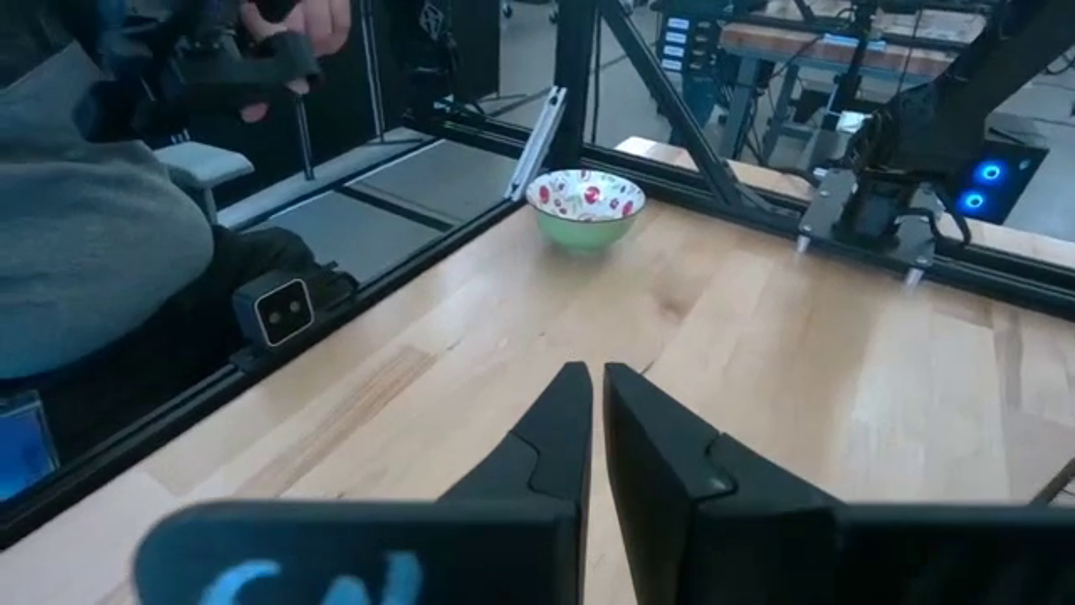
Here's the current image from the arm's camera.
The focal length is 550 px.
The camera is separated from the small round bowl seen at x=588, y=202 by 26.6 in.
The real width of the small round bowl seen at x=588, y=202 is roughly 4.7 in.
